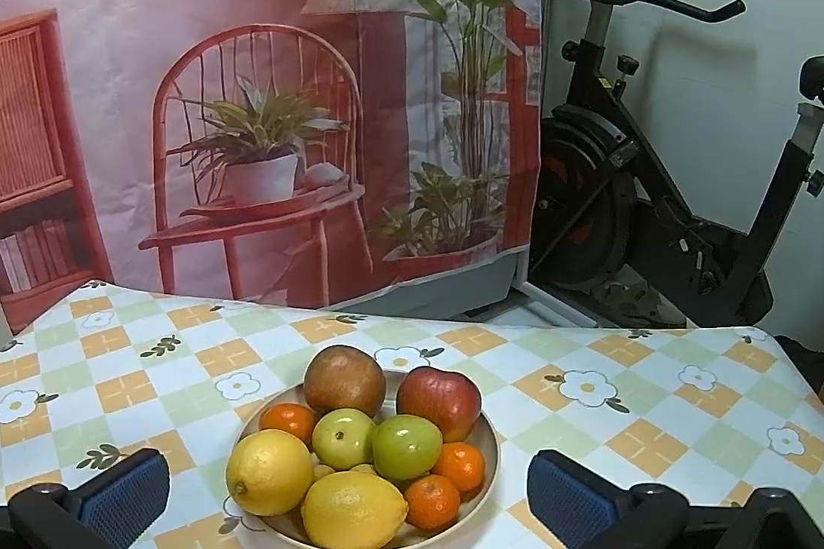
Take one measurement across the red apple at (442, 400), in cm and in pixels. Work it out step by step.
Actual size ≈ 6.2 cm
Edge pixels: (405, 377), (475, 421)
Size in pixels = √((475 - 405)² + (421 - 377)²) = 83 px
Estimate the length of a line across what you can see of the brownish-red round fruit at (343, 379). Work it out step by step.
Actual size ≈ 6.2 cm
Edge pixels: (305, 376), (384, 383)
Size in pixels = √((384 - 305)² + (383 - 376)²) = 79 px
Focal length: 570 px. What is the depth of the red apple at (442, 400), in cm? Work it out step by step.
Depth = focal length · actual size / size in pixels = 570 · 6.2 / 83 = 42.6 cm
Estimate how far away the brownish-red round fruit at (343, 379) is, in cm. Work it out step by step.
Depth = focal length · actual size / size in pixels = 570 · 6.2 / 79 = 44.7 cm
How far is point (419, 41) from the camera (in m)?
1.038
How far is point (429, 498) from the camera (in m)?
0.350
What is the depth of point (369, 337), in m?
0.583
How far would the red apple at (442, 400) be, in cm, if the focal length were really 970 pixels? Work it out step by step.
Depth = focal length · actual size / size in pixels = 970 · 6.2 / 83 = 72.5 cm
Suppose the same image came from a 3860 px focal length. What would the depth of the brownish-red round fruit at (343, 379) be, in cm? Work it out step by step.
Depth = focal length · actual size / size in pixels = 3860 · 6.2 / 79 = 302.9 cm
